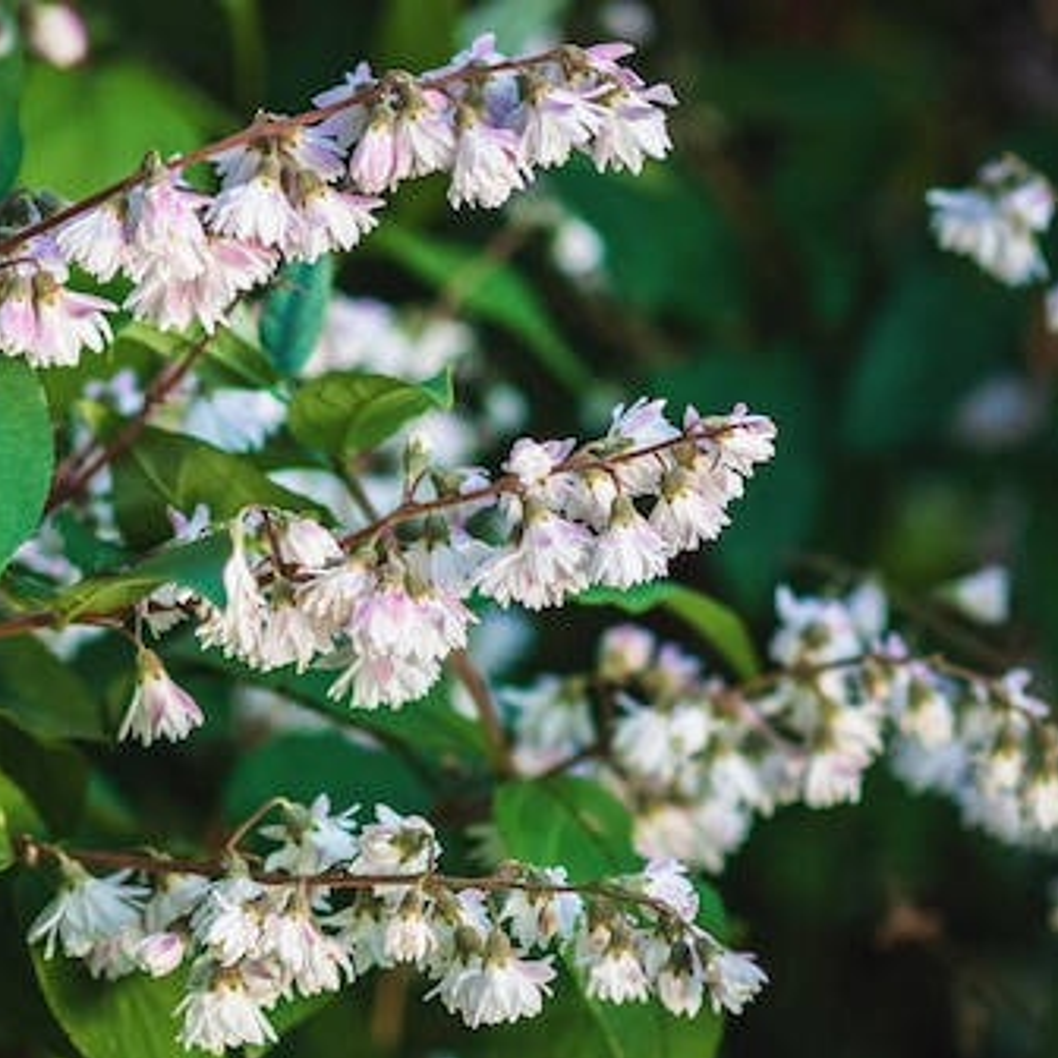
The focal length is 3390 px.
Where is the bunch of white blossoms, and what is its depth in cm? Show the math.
Location: (382, 924)
Edges: (42, 911), (760, 968)
Span in pixels = sqrt((760 - 42)^2 + (968 - 911)^2) = 720 px
Real span: about 12.6 cm
Distance from the camera = focal length * real span / span in pixels = 3390 * 12.6 / 720 = 59.3 cm
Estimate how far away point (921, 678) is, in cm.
69.7
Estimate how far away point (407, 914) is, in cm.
58.3
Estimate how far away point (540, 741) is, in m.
0.719
